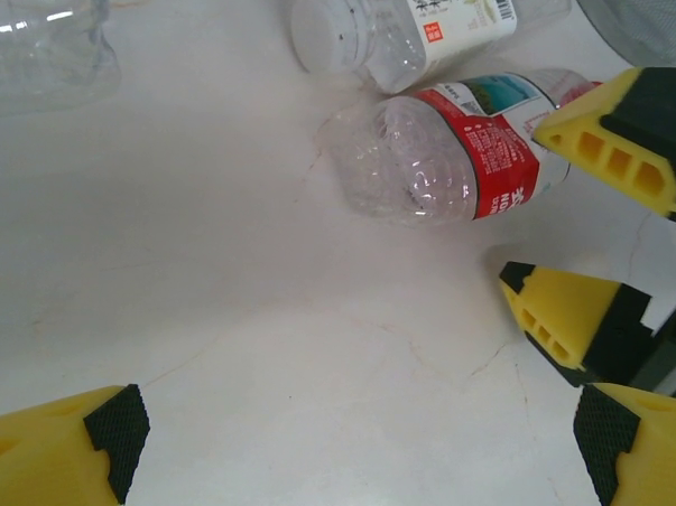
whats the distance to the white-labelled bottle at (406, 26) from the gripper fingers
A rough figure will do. About 8 in straight-line.
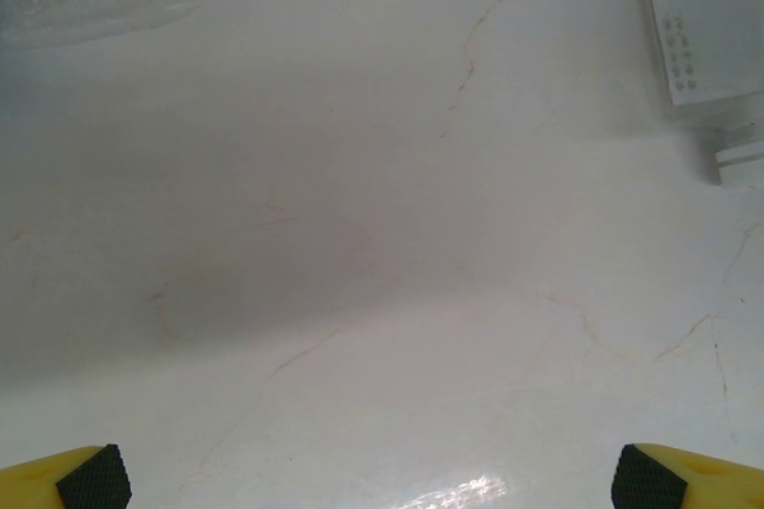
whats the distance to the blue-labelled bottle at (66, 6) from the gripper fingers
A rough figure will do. About 6 in straight-line.
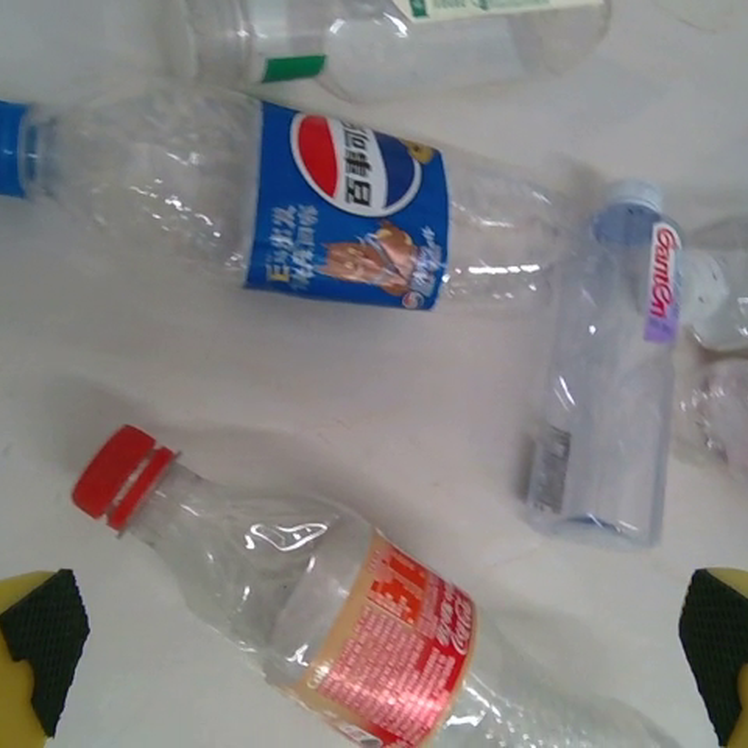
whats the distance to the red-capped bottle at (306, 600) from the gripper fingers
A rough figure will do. About 4 in straight-line.
